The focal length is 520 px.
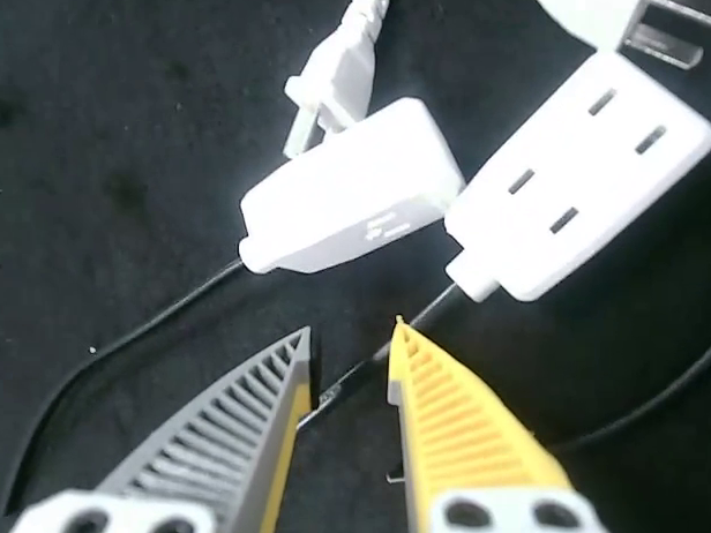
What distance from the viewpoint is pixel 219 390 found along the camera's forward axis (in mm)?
101

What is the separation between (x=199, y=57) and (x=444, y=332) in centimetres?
11.1

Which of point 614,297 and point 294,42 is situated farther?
point 294,42

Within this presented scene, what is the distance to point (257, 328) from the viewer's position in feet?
0.490

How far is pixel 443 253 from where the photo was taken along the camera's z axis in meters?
0.136

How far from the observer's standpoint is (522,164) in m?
0.114

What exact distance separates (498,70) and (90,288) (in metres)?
0.138

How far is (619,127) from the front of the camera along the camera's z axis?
10.8 cm

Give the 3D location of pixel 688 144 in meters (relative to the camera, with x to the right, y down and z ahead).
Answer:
(0.064, -0.023, 0.102)

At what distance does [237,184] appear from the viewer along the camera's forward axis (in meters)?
0.154

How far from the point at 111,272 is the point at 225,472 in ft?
0.343

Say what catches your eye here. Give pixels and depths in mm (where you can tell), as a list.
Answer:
- black cord (343, 391)
- loose plug (332, 77): 128 mm
- plain white outlet block (350, 204): 117 mm

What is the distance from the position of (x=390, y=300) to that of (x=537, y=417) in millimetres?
45

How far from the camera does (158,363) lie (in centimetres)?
15.8

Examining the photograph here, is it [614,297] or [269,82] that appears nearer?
[614,297]

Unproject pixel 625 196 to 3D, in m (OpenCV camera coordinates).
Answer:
(0.054, -0.014, 0.106)

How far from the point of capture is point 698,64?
0.121m
